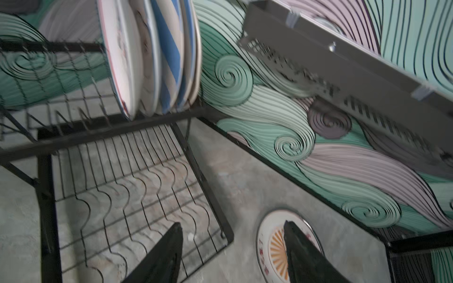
Do the jaws appear to the right of the orange sunburst near (277, 251)?
A. Yes
B. No
=> B
Which way across the photo must the dish rack near (129, 207) be dragged so that it reaches the orange sunburst near (277, 251)? Choose right or left.
A. left
B. right
=> B
Based on this camera view, which vertical direction (up or down) moves the gripper away from the orange sunburst near (277, 251)?
A. up
B. down
=> A
Assuming the dish rack near (129, 207) stays put, should the orange sunburst near (277, 251) be carried down or up in the picture to reach it?
A. up
B. down
=> A
